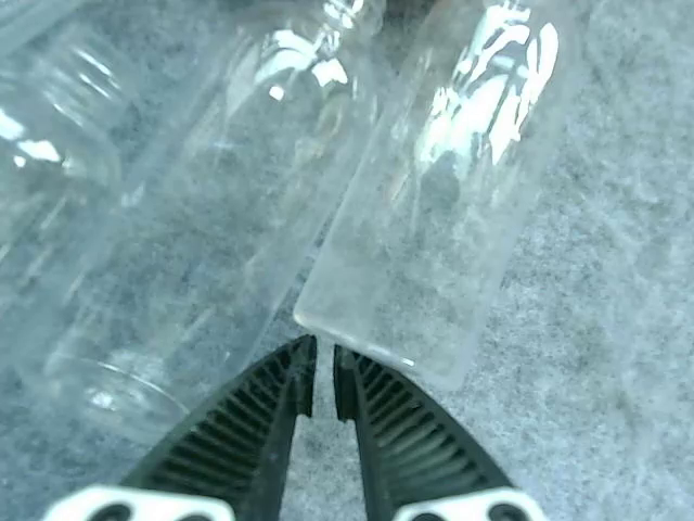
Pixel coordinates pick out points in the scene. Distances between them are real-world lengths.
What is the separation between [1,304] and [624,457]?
0.173 meters

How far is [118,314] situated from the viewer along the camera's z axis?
4.80 inches

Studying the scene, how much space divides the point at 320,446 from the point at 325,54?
4.18 inches

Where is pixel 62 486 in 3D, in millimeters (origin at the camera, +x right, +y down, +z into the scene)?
(-71, 54, 117)

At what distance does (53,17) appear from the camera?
0.125 m

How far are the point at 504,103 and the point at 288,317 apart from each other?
88 mm

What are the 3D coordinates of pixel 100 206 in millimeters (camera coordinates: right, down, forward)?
(-65, -14, 123)

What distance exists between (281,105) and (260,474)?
0.093 metres

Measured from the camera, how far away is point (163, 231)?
125 mm

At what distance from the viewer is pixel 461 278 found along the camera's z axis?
5.46 inches

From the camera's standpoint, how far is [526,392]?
140 mm

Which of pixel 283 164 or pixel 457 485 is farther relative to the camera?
pixel 283 164

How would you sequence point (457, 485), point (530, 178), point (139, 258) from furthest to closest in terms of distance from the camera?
point (530, 178)
point (139, 258)
point (457, 485)

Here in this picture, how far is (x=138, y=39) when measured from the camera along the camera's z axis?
12.8 centimetres

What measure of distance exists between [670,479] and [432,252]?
10.1cm

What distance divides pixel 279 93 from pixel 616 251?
10.9 centimetres

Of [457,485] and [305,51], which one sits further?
[305,51]

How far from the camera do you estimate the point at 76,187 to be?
0.122 meters

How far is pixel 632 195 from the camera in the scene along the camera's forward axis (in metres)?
0.150

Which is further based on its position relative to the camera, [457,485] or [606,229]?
[606,229]

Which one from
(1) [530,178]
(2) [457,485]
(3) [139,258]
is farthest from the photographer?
(1) [530,178]

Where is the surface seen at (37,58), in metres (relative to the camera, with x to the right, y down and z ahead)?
(-0.081, -0.051, 0.123)

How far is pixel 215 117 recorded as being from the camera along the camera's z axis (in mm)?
130
